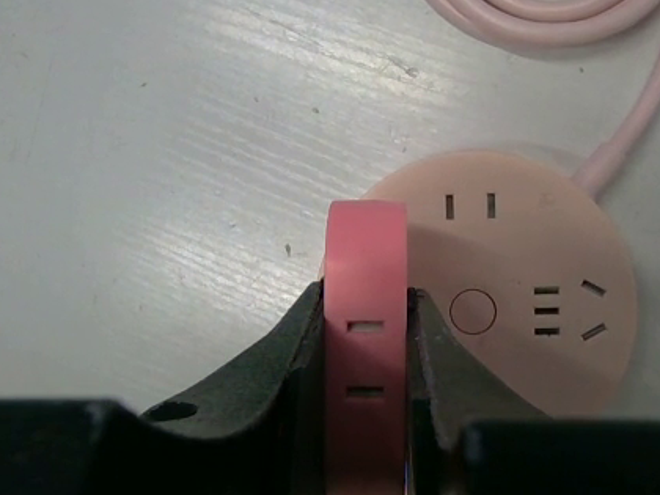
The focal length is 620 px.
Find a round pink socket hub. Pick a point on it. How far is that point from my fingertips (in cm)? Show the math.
Where the fingertips would meet: pixel (373, 300), depth ≈ 14.9 cm
Round pink socket hub: pixel (517, 255), depth ≈ 18.9 cm
Forward = object depth - fingertip depth = 18.9 - 14.9 = 4.0 cm
Right of the fingertips ≈ 4.2 cm
Down from the fingertips ≈ -0.9 cm
Straight-line distance = √(forward² + right² + down²) = √(4.0² + 4.2² + (-0.9)²) = 5.9 cm
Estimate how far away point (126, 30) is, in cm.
22.2
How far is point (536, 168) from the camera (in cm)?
18.7
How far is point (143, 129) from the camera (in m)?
0.225
